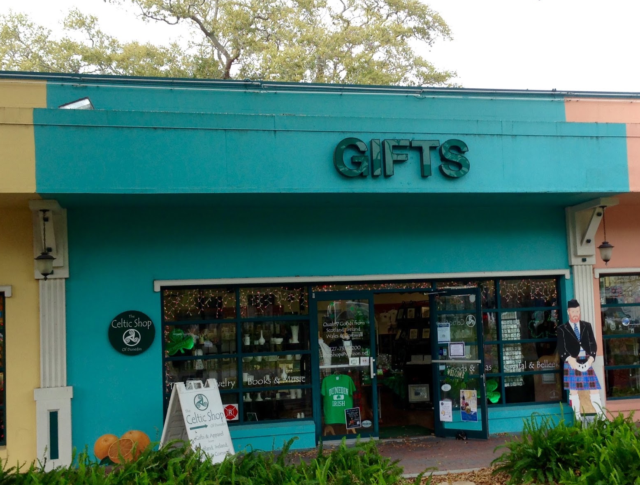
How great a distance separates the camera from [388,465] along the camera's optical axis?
7434 mm

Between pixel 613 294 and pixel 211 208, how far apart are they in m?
6.30

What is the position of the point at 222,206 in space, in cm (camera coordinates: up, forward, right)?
(48, 1065, -133)

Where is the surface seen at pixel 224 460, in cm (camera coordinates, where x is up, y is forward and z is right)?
(-207, 744, -90)

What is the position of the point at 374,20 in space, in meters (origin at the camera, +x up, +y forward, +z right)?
(8.18, 28.56, 2.00)

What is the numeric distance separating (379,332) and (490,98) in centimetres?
476

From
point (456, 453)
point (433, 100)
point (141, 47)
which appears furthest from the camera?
point (141, 47)

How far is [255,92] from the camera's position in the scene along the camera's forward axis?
11.2 meters

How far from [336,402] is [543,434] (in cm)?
362

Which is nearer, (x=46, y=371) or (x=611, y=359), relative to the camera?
(x=46, y=371)

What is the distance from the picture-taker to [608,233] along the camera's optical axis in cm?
1173

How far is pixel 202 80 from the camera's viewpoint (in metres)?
11.1

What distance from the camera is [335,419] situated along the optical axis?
35.9ft

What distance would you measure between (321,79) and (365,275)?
57.2 ft

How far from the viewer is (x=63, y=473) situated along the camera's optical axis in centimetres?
721

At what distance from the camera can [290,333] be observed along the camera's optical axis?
11.0 meters

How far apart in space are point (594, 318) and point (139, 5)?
20471mm

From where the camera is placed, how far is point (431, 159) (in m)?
9.89

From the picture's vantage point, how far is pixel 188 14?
27.3 meters

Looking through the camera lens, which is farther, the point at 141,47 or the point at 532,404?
the point at 141,47

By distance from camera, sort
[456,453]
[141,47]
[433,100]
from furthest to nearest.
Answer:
[141,47]
[433,100]
[456,453]

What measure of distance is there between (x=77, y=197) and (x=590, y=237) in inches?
284

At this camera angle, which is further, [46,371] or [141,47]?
[141,47]
